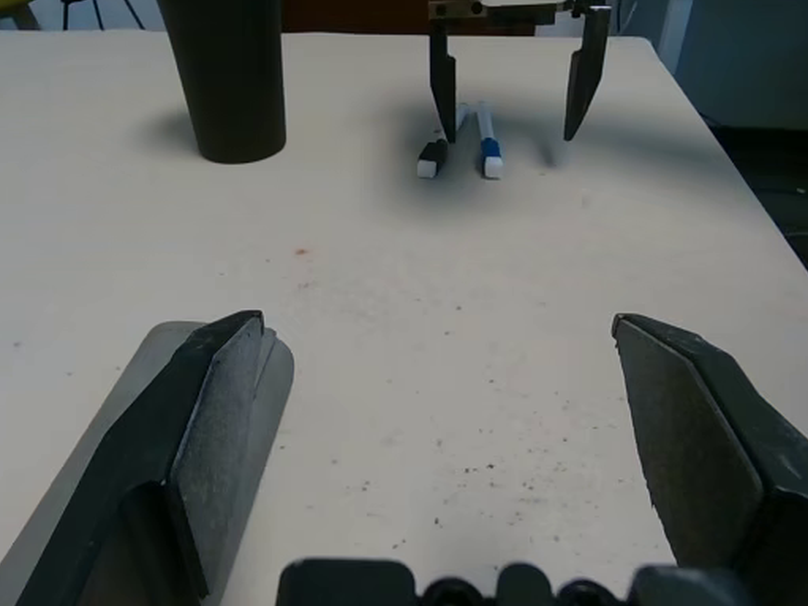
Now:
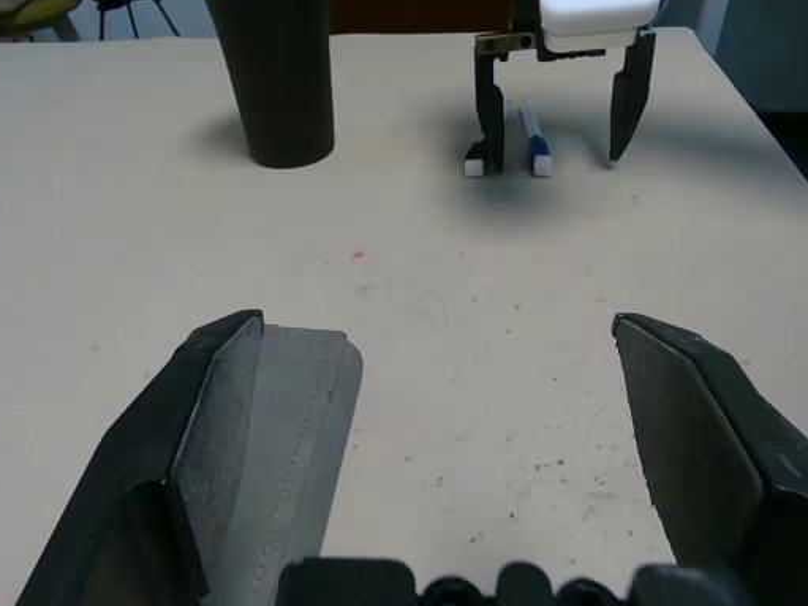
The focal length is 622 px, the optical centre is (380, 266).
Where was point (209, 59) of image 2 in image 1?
[160, 51]
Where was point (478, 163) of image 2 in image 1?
[431, 165]
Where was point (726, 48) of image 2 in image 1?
[686, 67]
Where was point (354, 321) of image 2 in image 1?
[291, 320]
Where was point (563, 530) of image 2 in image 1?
[489, 536]
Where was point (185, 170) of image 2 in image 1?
[131, 163]
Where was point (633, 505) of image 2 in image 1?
[562, 510]
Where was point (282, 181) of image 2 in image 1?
[229, 177]
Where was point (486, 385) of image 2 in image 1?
[421, 386]
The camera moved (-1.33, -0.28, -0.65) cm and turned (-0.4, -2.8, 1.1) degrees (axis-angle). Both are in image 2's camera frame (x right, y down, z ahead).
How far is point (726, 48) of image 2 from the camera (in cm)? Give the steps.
In image 1: (686, 67)
Lens distortion: small
Without the rotation = (686, 67) rotated by (0.4, 2.8, -1.1) degrees = (721, 51)
Disparity in x = 721 − 726 = -5 px, too small to triangulate
Depth ≈ 183.5 cm
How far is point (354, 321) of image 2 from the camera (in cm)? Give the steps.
In image 1: (291, 320)
Lens distortion: small
Without the rotation = (291, 320) rotated by (0.4, 2.8, -1.1) degrees = (323, 317)
Disparity in x = 323 − 354 = -31 px
Pixels from centre = 323 − 380 = -57 px
Depth = (focal length × move right − pixels from centre × move ahead) ÷ disparity = (622 × (-1.33) − (-57) × (-0.65)) ÷ (-31) = (-827.26 − 37.05) ÷ (-31) = -864.31 ÷ (-31) = 27.9 cm
